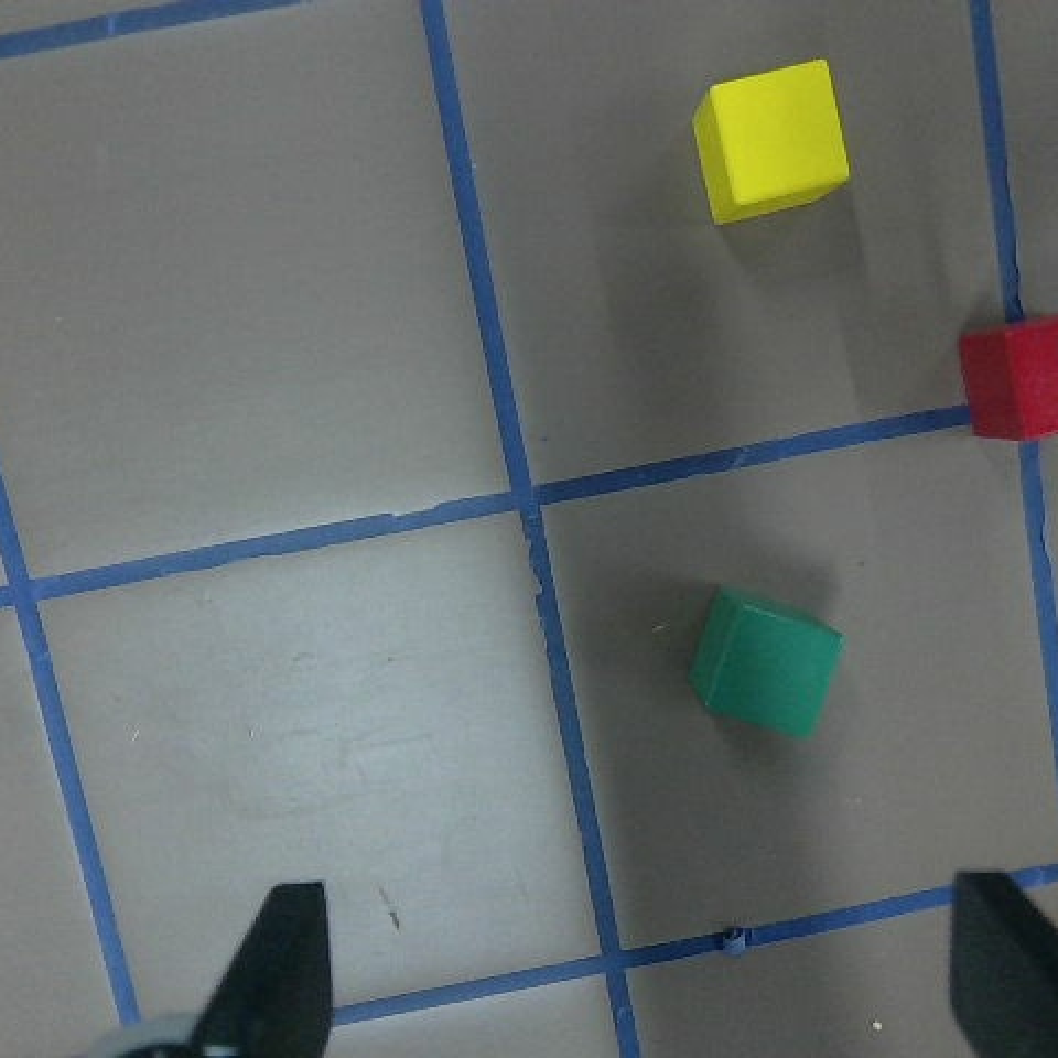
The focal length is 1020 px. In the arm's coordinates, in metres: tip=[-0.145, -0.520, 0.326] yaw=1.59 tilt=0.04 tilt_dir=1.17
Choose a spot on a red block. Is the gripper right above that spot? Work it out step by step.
Red block: pixel (1015, 364)
Going straight down, the gripper lands at: (554, 570)
Offset right in the image ~ 0.195 m
Offset up in the image ~ 0.093 m
Image right, in the arm's axes = (cos(yaw), sin(yaw)) = (cos(1.59), sin(1.59)) = (-0.019, 1.000)
Image up, in the arm's axes = (-sin(yaw), cos(yaw)) = (-1.000, -0.019)
Move = offset right * image right + offset up * image up = 0.195 * (-0.019, 1.000) + 0.093 * (-1.000, -0.019) = (-0.097, 0.193) m
New position = tip + move = (-0.145, -0.520) + (-0.097, 0.193) = (-0.242, -0.327) m
Length of the move = sqrt((-0.097)**2 + 0.193**2) = 0.216 m
Lined up (within 0.02 m)? 0.216 >= 0.02, so no
